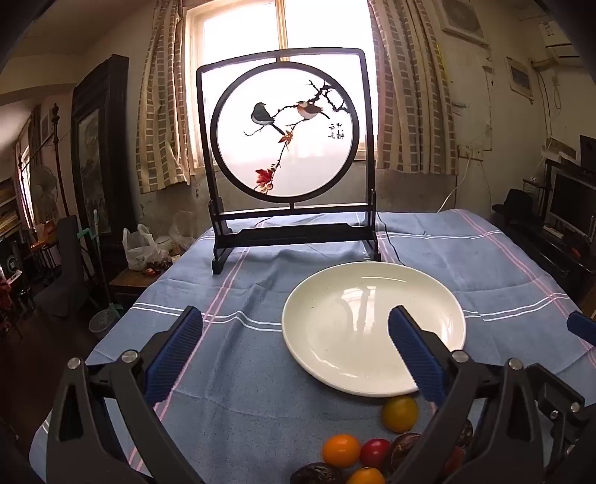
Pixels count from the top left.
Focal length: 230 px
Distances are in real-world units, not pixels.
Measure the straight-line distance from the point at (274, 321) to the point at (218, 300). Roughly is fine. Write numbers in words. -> Eleven centimetres.
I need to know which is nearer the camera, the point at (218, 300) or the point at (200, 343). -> The point at (200, 343).
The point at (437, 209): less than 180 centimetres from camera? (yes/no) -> Yes.
